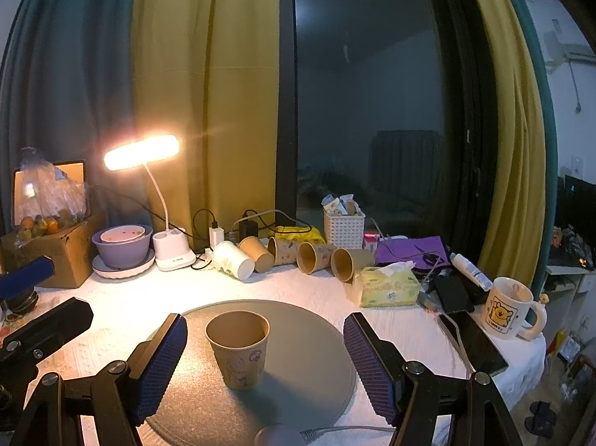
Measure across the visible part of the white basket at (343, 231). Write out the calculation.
True size ≈ 10.6 cm
Opposite edges: (324, 229), (364, 229)
Size in pixels = 364 - 324 = 40 px
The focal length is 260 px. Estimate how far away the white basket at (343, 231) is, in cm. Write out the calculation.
Depth = focal length * true size / size in pixels = 260 * 10.6 / 40 = 68.9 cm
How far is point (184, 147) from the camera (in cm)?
55.6
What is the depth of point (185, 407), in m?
0.25
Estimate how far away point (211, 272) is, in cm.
60.3
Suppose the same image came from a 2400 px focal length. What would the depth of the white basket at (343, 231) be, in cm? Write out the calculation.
Depth = focal length * true size / size in pixels = 2400 * 10.6 / 40 = 636.0 cm
